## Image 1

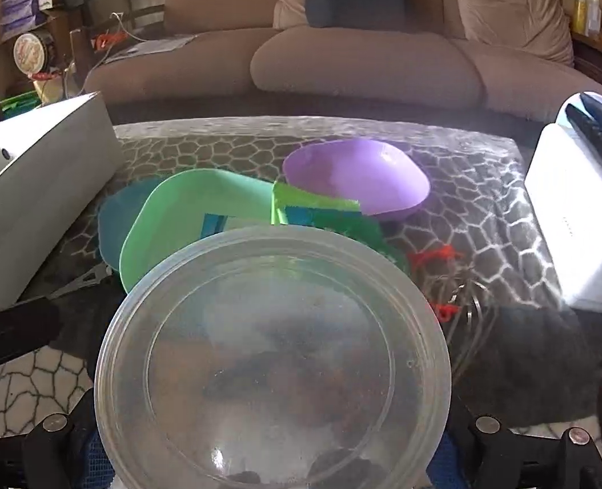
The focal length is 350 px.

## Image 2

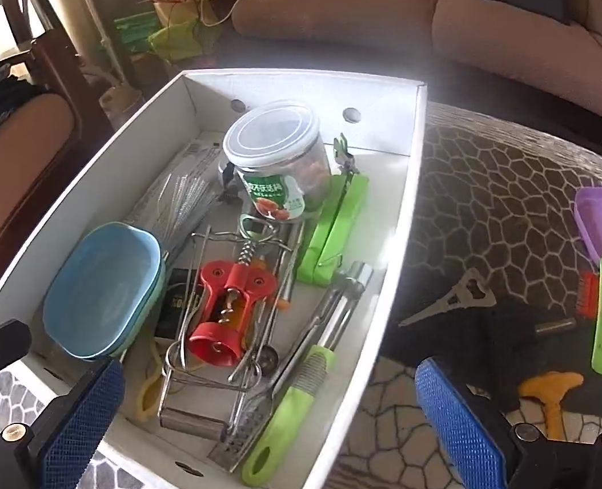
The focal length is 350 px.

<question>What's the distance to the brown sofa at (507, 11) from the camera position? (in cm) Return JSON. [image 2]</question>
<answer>{"answer_cm": 75.5}</answer>
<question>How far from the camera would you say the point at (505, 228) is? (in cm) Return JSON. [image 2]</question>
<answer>{"answer_cm": 34.1}</answer>
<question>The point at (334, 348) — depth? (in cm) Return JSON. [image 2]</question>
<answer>{"answer_cm": 27.4}</answer>
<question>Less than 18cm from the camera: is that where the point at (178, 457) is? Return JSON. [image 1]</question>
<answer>{"answer": true}</answer>
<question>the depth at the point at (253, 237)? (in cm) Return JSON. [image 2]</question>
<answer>{"answer_cm": 31.8}</answer>
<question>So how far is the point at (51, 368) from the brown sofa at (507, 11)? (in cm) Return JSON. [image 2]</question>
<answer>{"answer_cm": 130.6}</answer>
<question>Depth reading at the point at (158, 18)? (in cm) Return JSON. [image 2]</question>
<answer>{"answer_cm": 117.9}</answer>
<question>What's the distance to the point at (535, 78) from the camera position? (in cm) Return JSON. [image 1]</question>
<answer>{"answer_cm": 77.0}</answer>
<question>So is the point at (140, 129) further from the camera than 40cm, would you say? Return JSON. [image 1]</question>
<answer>{"answer": true}</answer>
